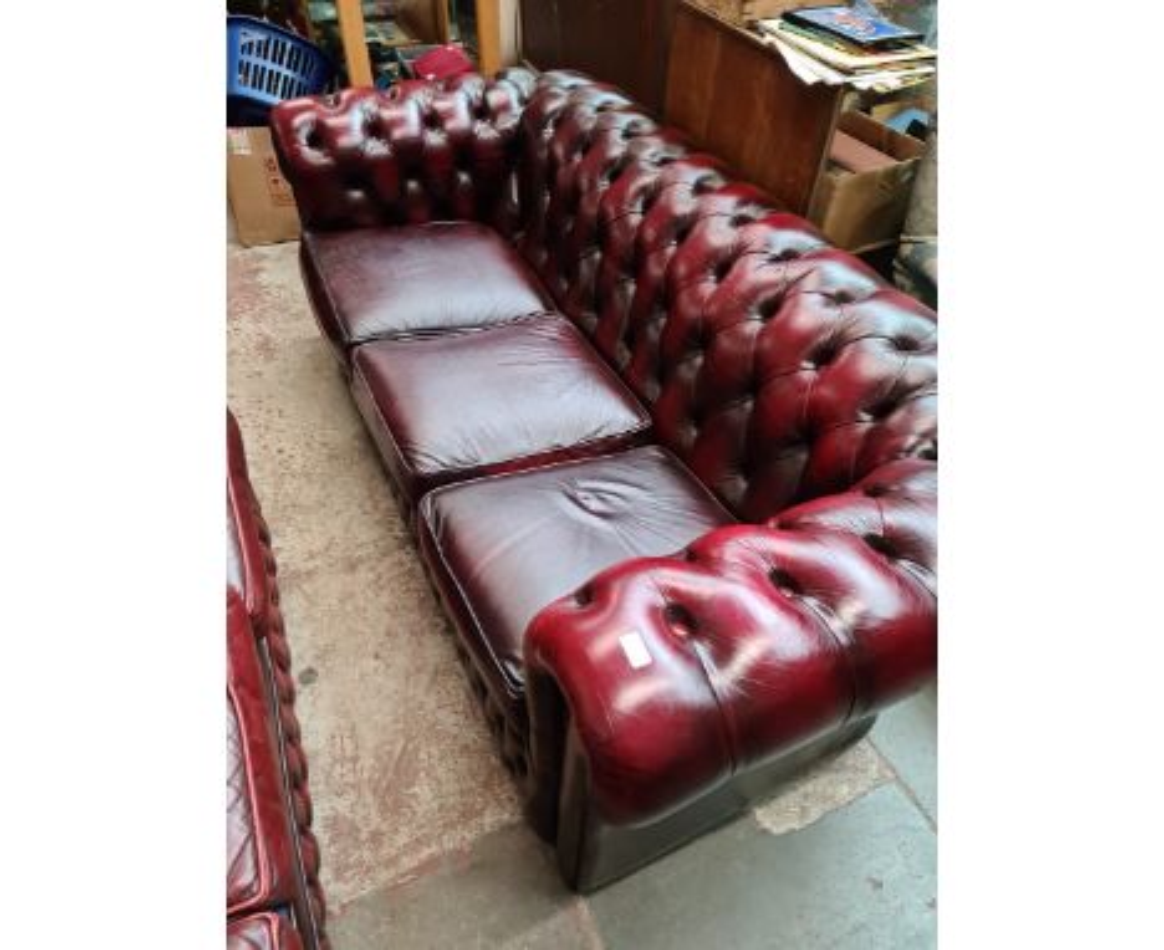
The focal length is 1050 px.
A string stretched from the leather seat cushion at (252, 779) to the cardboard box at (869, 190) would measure 1.77m.
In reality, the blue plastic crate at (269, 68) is 0.37m wide.
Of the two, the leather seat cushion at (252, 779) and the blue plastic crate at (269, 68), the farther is the blue plastic crate.
